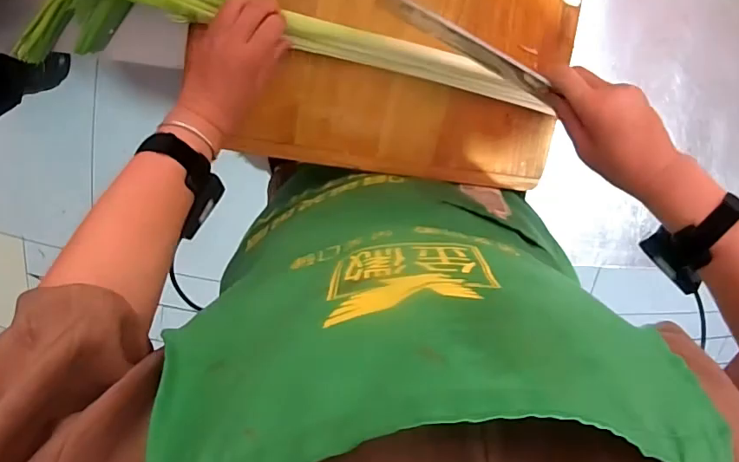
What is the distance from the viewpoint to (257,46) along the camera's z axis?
46.5cm

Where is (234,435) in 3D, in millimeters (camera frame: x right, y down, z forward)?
(-49, 76, 182)

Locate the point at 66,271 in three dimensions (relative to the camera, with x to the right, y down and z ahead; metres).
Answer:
(-0.223, 0.040, 0.351)

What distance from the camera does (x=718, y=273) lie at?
1.197ft

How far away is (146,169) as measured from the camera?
405mm

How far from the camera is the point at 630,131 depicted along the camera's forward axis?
1.286 ft

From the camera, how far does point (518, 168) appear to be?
611 millimetres

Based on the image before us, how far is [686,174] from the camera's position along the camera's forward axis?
0.37 meters

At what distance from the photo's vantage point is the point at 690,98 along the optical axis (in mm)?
624

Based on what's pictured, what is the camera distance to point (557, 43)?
1.811 ft

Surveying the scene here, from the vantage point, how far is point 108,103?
1303mm
